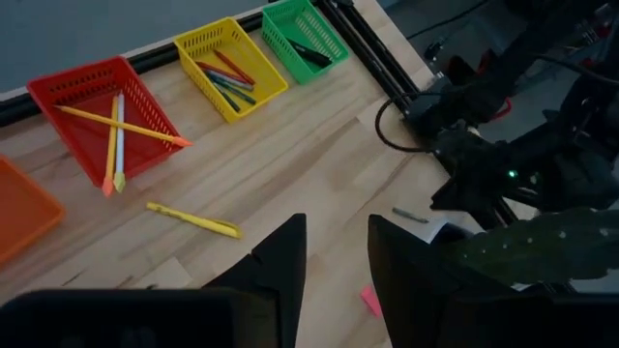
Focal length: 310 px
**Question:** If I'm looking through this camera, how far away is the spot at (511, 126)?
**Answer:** Maybe 241.3 centimetres.

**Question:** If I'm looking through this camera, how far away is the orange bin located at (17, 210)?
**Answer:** Maybe 35.6 centimetres.

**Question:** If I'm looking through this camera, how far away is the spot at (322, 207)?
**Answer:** Maybe 54.0 centimetres.

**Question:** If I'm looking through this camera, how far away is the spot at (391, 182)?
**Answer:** Maybe 62.5 centimetres.

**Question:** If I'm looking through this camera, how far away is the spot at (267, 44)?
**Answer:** Maybe 59.4 centimetres.

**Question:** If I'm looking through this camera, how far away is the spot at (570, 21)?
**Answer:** Maybe 48.1 centimetres.

